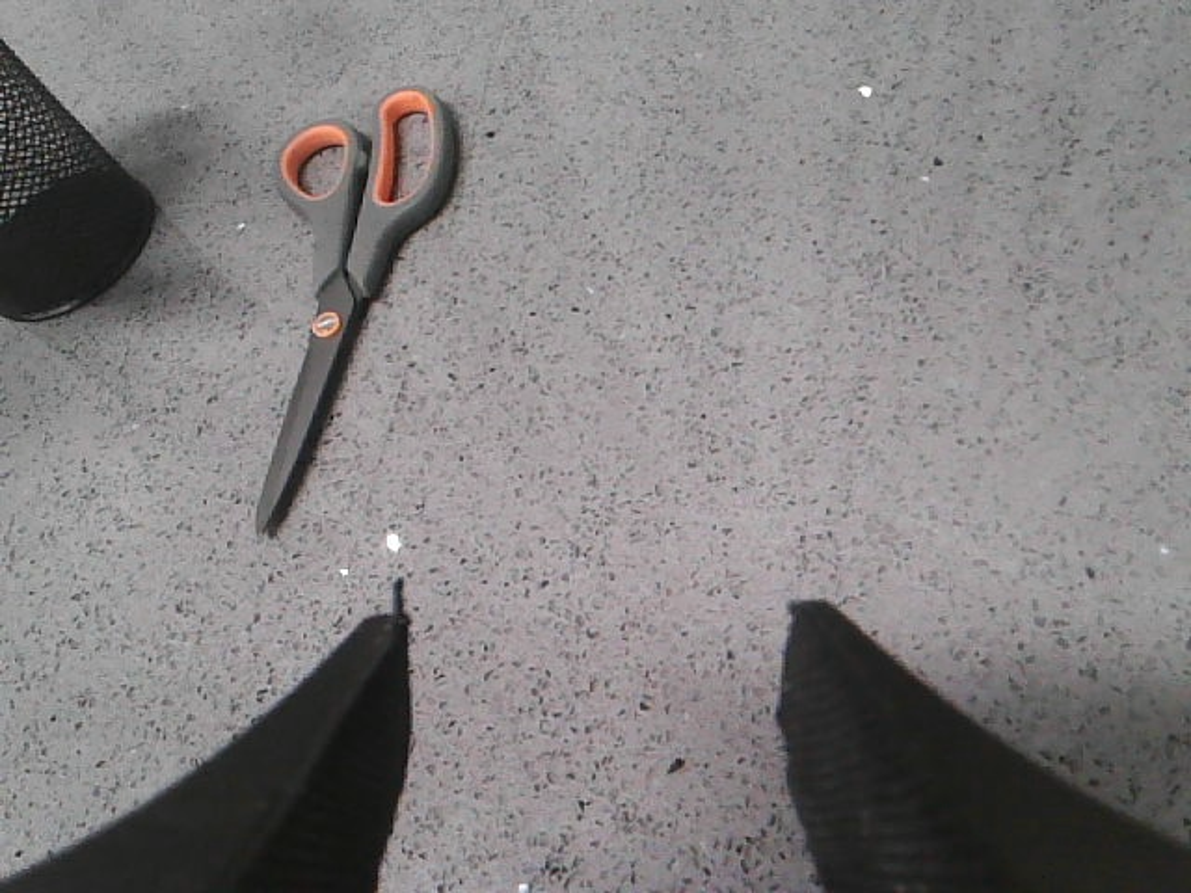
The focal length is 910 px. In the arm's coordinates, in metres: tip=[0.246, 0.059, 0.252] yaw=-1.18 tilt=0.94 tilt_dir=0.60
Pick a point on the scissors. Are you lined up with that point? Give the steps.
Scissors: pixel (361, 222)
Going straight down, the gripper lands at: (759, 828)
Error right in the picture ≈ -0.123 m
Error up in the picture ≈ 0.223 m
Picture right, in the arm's axes = (cos(yaw), sin(yaw)) = (cos(-1.18), sin(-1.18)) = (0.381, -0.925)
Picture up, in the arm's axes = (-sin(yaw), cos(yaw)) = (0.925, 0.381)
Move = error right × picture right + error up × picture up = -0.123 × (0.381, -0.925) + 0.223 × (0.925, 0.381) = (0.159, 0.199) m
Goal = tip + move = (0.246, 0.059) + (0.159, 0.199) = (0.405, 0.258) m
Length of the move = √(0.159² + 0.199²) = 0.255 m
Lined up (within 0.02 m)? 0.255 ≥ 0.02, so no
